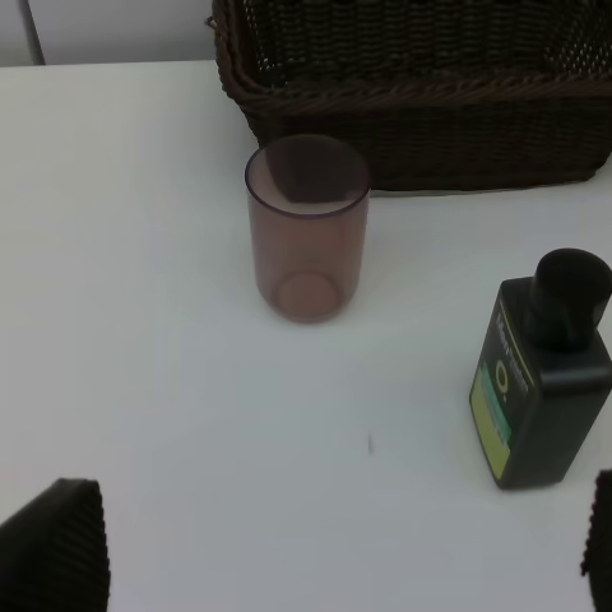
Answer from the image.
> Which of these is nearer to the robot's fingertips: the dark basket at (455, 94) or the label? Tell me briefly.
It would be the label.
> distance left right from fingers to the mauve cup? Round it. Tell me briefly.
1 cm to the left or so.
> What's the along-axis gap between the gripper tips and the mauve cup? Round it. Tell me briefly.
That'd be 33 cm.
